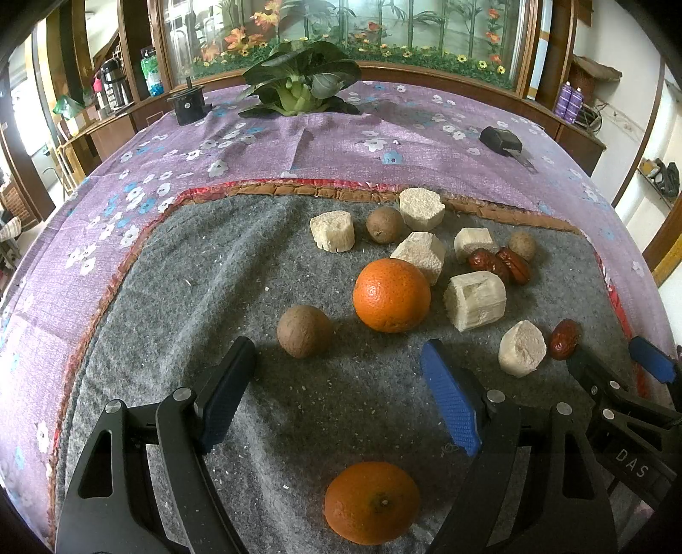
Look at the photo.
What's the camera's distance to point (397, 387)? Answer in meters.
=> It's roughly 0.108 m from the lens.
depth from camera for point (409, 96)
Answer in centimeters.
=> Roughly 40.6 cm from the viewpoint.
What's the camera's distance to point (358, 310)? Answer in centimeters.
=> 11.2 cm or so.
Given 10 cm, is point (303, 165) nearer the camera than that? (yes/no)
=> No
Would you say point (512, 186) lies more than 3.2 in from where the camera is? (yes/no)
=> Yes
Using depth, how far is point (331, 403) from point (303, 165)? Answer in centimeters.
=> Around 19.8 cm.
